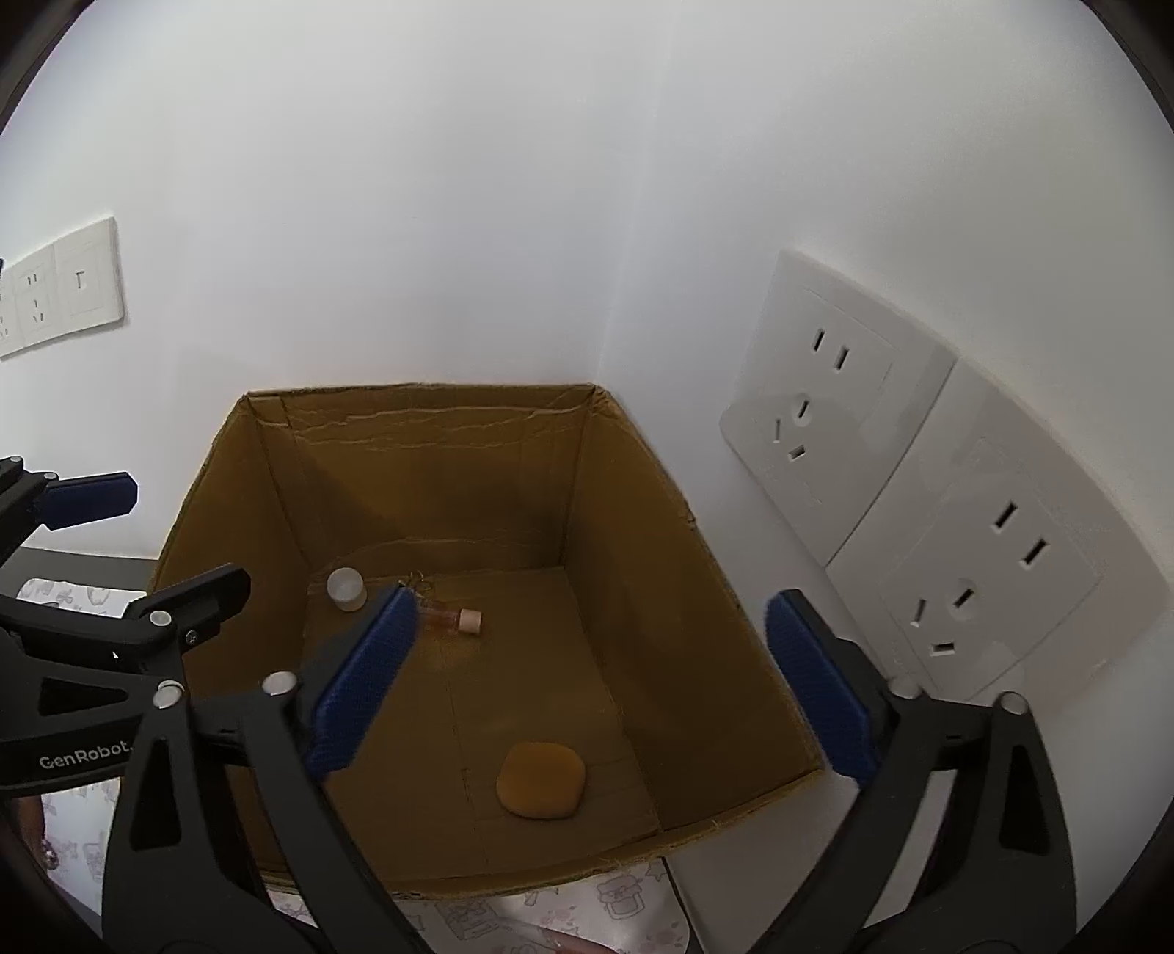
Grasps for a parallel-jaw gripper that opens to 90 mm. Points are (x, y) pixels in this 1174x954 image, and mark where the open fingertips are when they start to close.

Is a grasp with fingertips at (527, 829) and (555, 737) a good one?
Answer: Yes

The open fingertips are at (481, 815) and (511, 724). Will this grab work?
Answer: No

